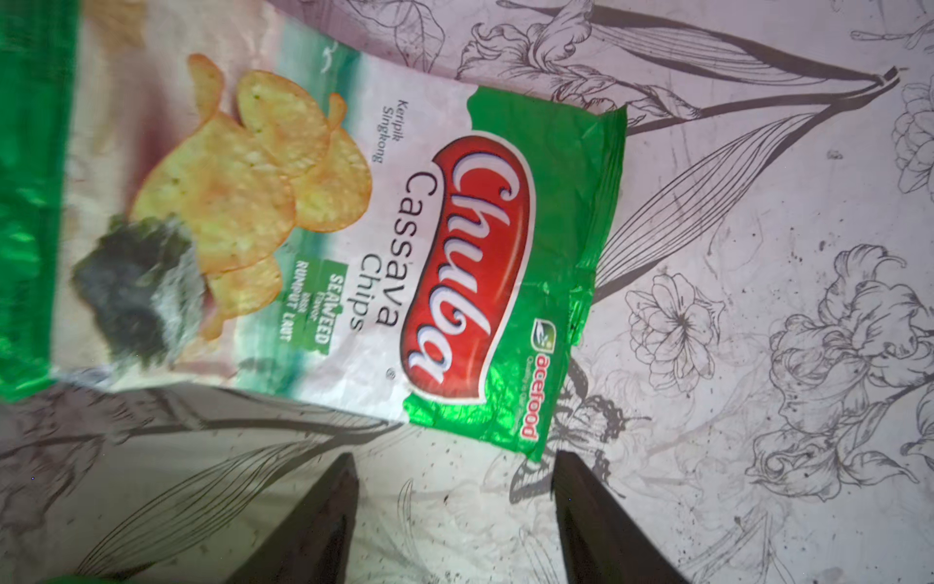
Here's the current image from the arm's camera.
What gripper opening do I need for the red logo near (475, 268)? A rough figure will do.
About 5 cm.
